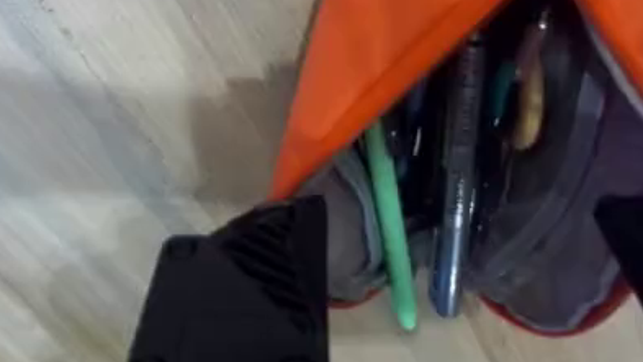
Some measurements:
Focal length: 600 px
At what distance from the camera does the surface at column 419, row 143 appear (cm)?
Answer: 24.8
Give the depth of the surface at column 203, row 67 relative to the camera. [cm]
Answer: 26.1
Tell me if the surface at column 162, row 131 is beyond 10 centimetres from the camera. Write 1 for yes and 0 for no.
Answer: 1
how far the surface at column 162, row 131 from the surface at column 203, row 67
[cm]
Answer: 3.7
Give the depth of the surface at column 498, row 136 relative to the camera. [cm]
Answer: 23.9
